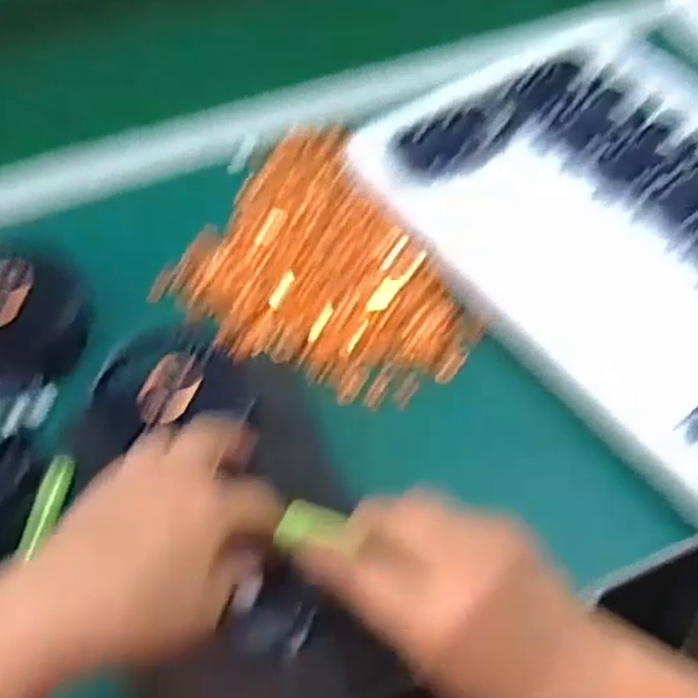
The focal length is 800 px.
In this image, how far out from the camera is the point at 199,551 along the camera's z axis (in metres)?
0.305

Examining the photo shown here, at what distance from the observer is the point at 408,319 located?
0.507 meters

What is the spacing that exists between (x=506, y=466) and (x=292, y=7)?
73.4cm

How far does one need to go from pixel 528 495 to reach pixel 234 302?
220 mm

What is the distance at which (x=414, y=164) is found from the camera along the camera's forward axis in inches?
21.82

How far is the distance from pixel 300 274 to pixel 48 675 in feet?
1.023

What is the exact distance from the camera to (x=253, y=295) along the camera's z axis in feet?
1.710

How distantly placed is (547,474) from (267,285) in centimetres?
21.3

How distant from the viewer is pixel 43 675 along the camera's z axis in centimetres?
26.0

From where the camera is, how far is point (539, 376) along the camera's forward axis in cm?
49.2

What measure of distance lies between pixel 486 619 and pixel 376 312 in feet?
0.825

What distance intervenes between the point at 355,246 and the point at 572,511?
0.215 m

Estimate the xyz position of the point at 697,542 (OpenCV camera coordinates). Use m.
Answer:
(0.192, 0.107, 0.428)

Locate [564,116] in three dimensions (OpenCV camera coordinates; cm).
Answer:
(16.0, -16.9, 60.4)

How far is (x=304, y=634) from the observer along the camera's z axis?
381 millimetres

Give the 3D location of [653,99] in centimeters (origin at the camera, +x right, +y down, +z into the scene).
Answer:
(22.8, -18.3, 60.9)

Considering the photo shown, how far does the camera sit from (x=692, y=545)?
429mm

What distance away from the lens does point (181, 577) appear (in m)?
0.298
